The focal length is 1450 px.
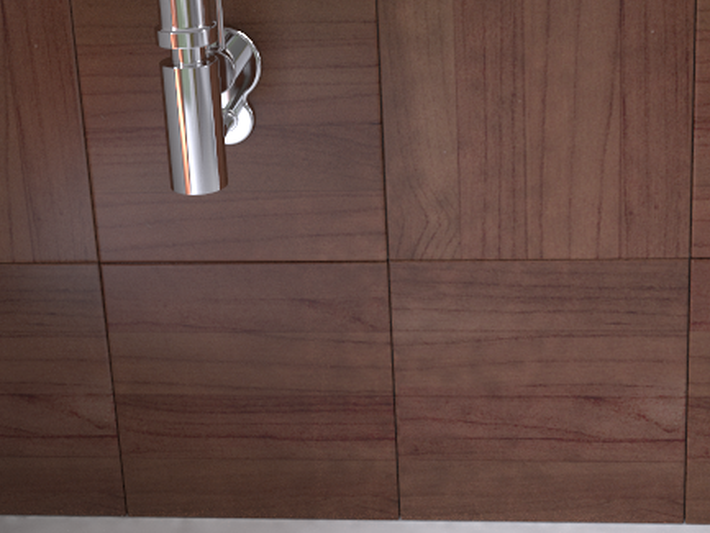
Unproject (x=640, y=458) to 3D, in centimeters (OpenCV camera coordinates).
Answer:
(31, 21, 162)

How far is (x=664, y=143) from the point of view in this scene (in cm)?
147

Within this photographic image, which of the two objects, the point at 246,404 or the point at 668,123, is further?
the point at 246,404

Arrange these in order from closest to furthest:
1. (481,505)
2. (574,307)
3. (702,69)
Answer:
(702,69) < (574,307) < (481,505)

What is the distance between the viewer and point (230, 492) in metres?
1.69

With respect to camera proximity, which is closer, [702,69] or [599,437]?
[702,69]

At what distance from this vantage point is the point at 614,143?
1479mm

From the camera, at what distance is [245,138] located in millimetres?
1508

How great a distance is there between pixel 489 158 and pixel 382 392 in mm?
296

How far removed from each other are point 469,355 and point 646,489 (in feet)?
0.82

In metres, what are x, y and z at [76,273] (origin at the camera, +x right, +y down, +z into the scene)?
(-0.30, 0.01, 1.60)

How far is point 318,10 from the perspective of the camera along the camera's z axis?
1.45m

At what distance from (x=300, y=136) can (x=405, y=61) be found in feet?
0.45

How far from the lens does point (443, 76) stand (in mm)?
1470

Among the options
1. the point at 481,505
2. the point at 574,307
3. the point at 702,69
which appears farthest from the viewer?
the point at 481,505

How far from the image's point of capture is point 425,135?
1.50 m

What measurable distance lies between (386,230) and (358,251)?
38 millimetres

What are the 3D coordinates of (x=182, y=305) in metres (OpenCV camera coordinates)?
(-0.19, 0.04, 1.60)

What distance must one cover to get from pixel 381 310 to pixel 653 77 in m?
0.38

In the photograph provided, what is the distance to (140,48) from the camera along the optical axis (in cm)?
149

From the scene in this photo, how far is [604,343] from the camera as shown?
1.57 metres

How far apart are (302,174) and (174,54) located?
26cm

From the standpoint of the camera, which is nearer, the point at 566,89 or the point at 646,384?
the point at 566,89
